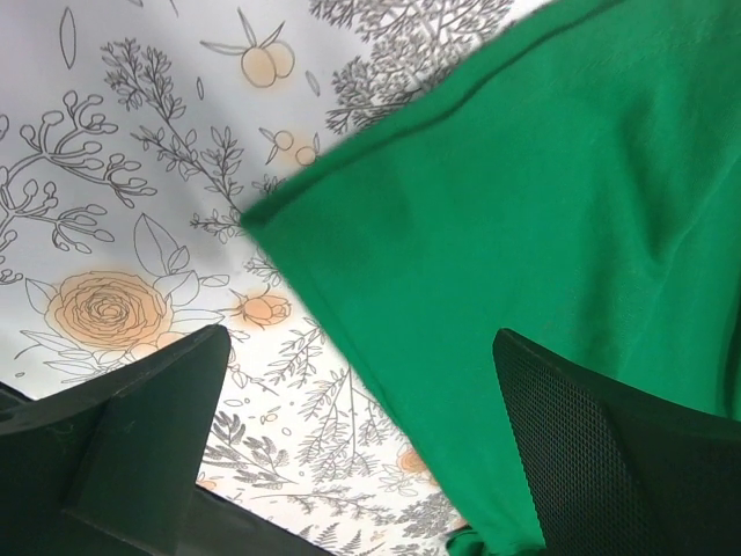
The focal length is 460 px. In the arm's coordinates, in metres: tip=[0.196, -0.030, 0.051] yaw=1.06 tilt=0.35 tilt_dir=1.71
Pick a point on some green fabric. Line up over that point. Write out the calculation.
Green fabric: at (551, 199)
Spot straight below the gripper: (330, 269)
Error right in the picture: about 0.093 m
Error up in the picture: about 0.019 m
Picture right, in the arm's axes = (cos(yaw), sin(yaw)) = (cos(1.06), sin(1.06)) = (0.489, 0.872)
Picture up, in the arm's axes = (-sin(yaw), cos(yaw)) = (-0.872, 0.489)
Move = error right * picture right + error up * picture up = 0.093 * (0.489, 0.872) + 0.019 * (-0.872, 0.489) = (0.029, 0.090) m
Target = tip + move = (0.196, -0.030) + (0.029, 0.090) = (0.225, 0.060) m
Length of the move = sqrt(0.029^2 + 0.090^2) = 0.095 m
Already lined up (within 0.02 m)? 0.095 >= 0.02, so no
